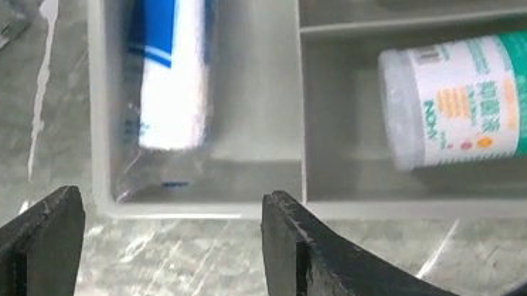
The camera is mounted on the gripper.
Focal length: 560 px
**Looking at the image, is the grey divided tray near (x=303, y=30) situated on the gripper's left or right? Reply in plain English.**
The grey divided tray? right.

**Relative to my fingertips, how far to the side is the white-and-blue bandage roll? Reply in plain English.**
Probably 0.6 cm left.

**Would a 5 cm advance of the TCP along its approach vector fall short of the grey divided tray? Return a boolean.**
True

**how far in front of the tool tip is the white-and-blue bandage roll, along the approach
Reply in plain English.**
9.4 cm or so.

